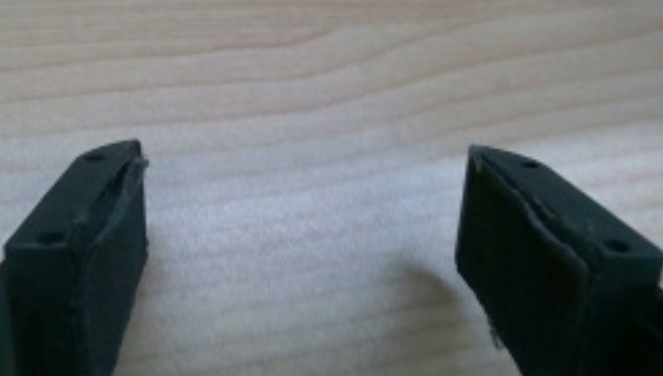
Is point (136,236) more in the foreground than point (296,217)?
A: Yes
B: No
A: Yes
Point (258,331) — depth?
A: 73mm
B: 104mm
C: 148mm
B: 104mm
which of point (139,60) and point (25,282) does the camera see from farther away
A: point (139,60)
B: point (25,282)
A: point (139,60)
Could you tell me how far apart point (25,282) and point (139,60) really are?
A: 73mm
B: 122mm
A: 73mm
Could you estimate how far point (615,366) is from the camera?
A: 17mm
B: 74mm
C: 8mm
D: 36mm
B: 74mm
Estimate the distance from the camera to point (139,206).
A: 325mm
B: 44mm
C: 166mm
D: 85mm
D: 85mm
